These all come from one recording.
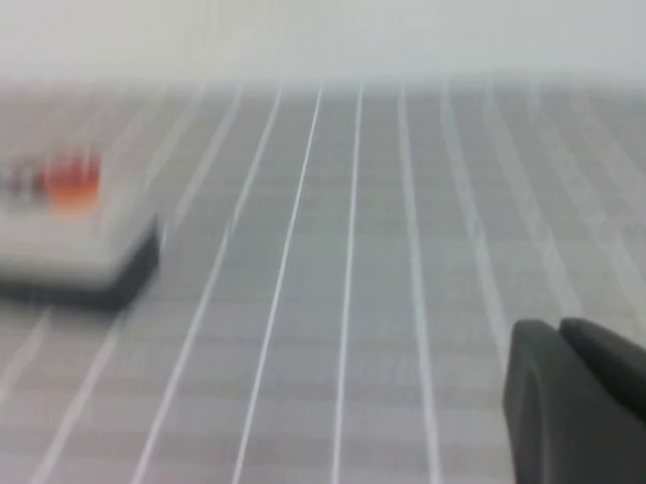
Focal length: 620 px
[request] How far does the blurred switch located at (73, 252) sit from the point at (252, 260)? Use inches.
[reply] 4.9 in.
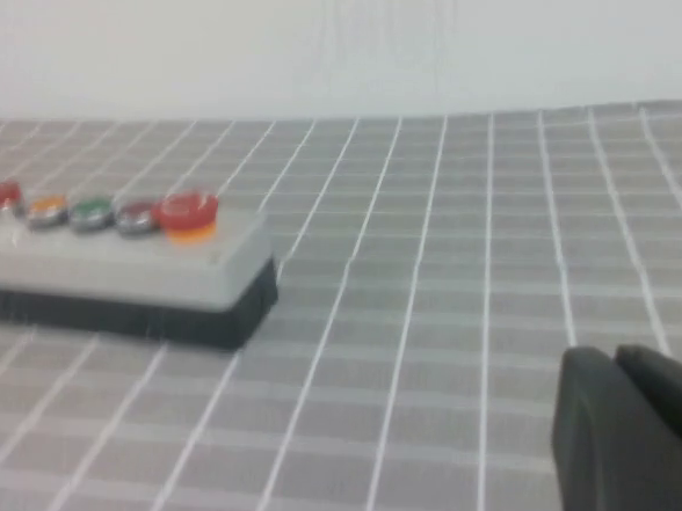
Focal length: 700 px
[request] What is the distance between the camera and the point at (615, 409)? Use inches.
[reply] 3.4 in.
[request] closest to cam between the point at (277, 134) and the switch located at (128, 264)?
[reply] The switch located at (128, 264).
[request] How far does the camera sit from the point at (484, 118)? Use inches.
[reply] 29.0 in.
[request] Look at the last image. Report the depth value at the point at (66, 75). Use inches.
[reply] 32.2 in.
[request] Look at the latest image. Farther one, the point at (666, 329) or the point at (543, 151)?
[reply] The point at (543, 151).
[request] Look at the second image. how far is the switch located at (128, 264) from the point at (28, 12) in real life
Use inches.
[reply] 20.5 in.
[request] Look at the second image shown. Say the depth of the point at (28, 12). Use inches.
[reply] 30.8 in.
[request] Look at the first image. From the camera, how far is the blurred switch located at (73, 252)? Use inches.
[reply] 14.7 in.
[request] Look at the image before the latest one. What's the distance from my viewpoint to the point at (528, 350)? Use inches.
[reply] 4.0 in.
